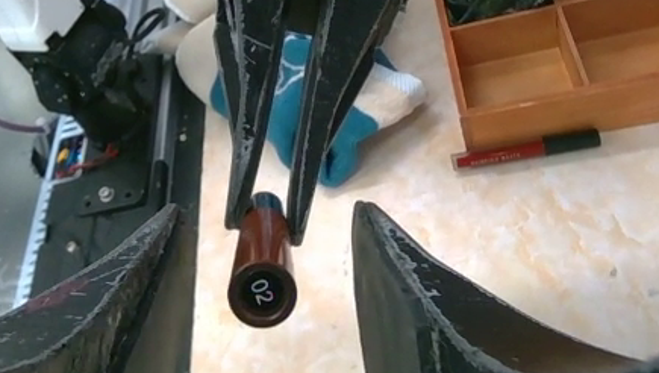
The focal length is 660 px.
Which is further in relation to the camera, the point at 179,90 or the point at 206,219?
the point at 179,90

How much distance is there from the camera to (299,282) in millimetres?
489

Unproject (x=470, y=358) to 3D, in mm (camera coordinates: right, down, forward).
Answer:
(14, 18, 70)

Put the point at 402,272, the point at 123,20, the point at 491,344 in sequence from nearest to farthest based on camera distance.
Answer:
1. the point at 491,344
2. the point at 402,272
3. the point at 123,20

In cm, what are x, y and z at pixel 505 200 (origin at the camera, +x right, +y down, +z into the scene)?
(12.4, 0.9, 47.8)

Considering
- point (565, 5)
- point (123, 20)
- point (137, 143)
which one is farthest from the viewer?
point (137, 143)

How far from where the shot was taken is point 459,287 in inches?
3.92

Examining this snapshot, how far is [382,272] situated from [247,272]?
0.112ft

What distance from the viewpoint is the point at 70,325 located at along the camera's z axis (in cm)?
8.0

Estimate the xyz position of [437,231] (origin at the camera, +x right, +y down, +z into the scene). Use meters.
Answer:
(0.076, 0.031, 0.481)

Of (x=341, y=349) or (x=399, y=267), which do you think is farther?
(x=341, y=349)

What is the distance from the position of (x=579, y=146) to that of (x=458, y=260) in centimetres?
12.0

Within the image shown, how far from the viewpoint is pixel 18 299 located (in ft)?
1.790

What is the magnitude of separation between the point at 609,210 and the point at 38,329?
0.436 metres

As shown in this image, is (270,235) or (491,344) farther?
(270,235)

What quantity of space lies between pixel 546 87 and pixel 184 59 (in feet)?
1.097

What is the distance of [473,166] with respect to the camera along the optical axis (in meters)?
0.494

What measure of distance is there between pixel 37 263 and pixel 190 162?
15.7cm

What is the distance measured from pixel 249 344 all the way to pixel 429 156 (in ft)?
0.641

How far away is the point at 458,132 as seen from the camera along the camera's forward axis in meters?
0.520

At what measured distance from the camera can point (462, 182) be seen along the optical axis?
19.50 inches

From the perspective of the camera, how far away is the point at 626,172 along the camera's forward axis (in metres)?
0.464

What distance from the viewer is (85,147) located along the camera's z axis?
0.619m
